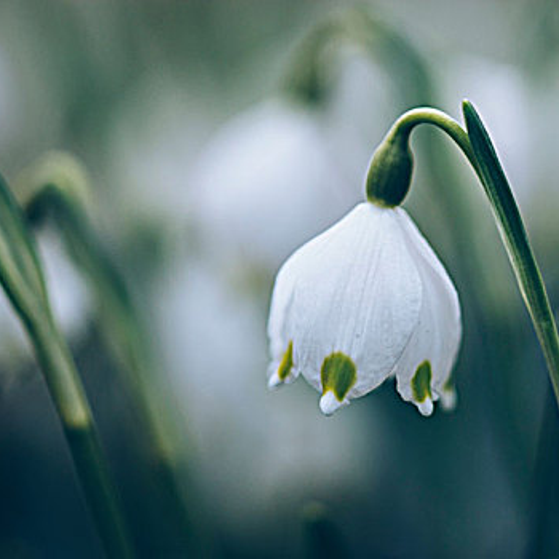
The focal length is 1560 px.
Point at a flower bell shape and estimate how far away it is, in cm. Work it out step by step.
Location: (366, 312)
Edge pixels: (326, 230), (422, 414)
Span in the image = √((422 − 326)² + (414 − 230)²) = 208 px
True span ≈ 2.1 cm
Distance = focal length × true span ÷ span in the image = 1560 × 2.1 ÷ 208 = 15.8 cm
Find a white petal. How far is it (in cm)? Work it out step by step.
Location: (432, 320)
Edge pixels: (403, 211), (420, 411)
Span in the image = √((420 − 403)² + (411 − 211)²) = 201 px
True span ≈ 2.1 cm
Distance = focal length × true span ÷ span in the image = 1560 × 2.1 ÷ 201 = 16.3 cm
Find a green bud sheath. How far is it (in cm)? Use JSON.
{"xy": [390, 170], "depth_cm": 16.2}
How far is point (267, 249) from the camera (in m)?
0.232
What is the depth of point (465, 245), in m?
0.227
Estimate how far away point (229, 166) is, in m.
0.235
